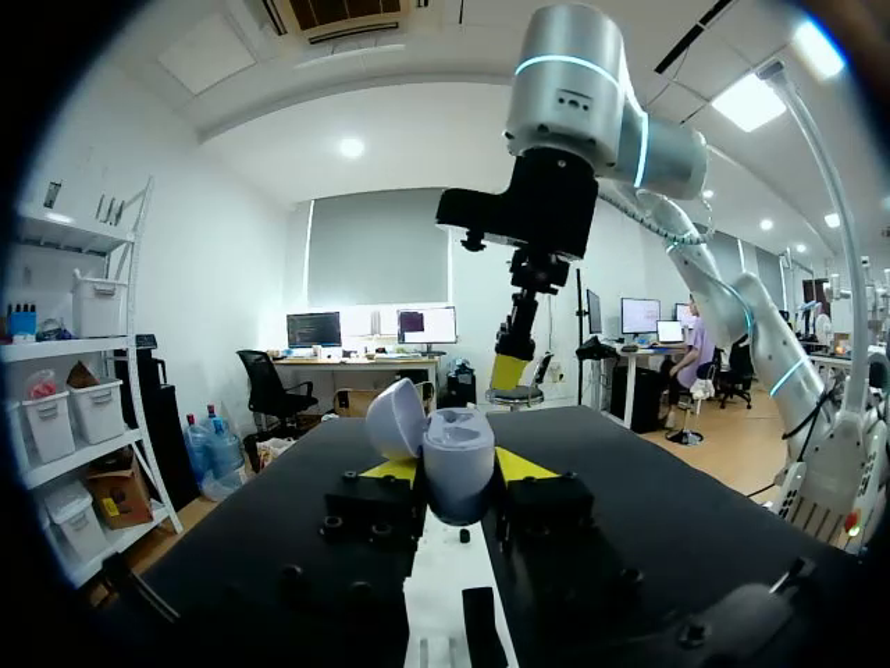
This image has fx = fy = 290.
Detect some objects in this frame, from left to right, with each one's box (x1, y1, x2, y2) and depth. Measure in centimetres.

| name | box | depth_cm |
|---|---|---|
| black office chair | [238, 351, 318, 431] | 187.4 |
| computer monitor | [286, 312, 342, 348] | 261.1 |
| gray window blind | [309, 189, 448, 308] | 286.3 |
| computer monitor | [398, 306, 456, 344] | 274.8 |
| computer monitor | [587, 289, 602, 334] | 230.2 |
| computer monitor | [622, 298, 661, 334] | 253.3 |
| computer monitor | [656, 320, 684, 344] | 239.8 |

